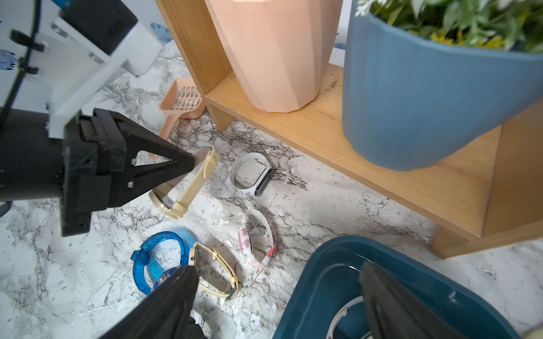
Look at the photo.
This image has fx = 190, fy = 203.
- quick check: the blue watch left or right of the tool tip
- My answer: left.
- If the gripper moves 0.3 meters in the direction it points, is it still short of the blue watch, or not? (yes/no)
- No.
